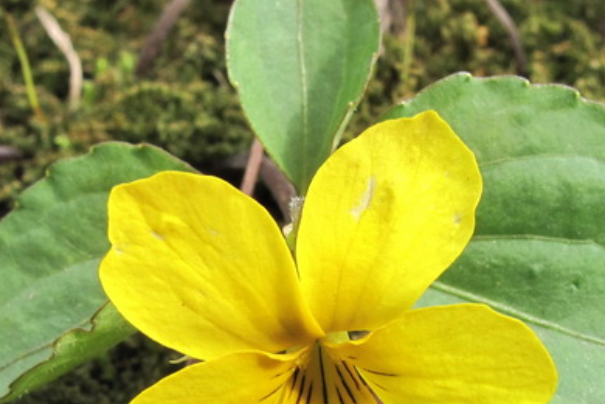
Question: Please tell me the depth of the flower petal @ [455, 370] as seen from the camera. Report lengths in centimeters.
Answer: 6.5 cm, roughly.

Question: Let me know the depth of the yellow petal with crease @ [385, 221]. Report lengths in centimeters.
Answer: 6.7 cm or so.

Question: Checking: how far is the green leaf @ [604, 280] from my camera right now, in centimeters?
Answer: The camera is 7.6 cm from the green leaf @ [604, 280].

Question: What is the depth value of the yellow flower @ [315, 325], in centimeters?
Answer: Its depth is about 6.8 cm.

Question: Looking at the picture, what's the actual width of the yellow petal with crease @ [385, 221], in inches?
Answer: About 0.3 in, judging by the image.

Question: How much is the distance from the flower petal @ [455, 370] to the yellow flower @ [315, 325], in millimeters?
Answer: About 7 mm apart.

